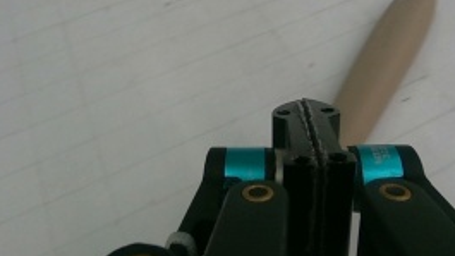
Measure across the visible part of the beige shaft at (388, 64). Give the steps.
Real span ≈ 2.0 cm
Opposite edges: (363, 50), (403, 73)
Apparent span = √((403 - 363)² + (73 - 50)²) = 46 px
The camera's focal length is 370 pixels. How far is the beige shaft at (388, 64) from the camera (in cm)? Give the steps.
Depth = focal length × real span / apparent span = 370 × 2.0 / 46 = 16.1 cm
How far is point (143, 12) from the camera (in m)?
0.196
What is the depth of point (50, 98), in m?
0.169
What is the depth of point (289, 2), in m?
0.196
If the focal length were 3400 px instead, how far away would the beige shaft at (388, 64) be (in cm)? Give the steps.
Depth = focal length × real span / apparent span = 3400 × 2.0 / 46 = 147.8 cm
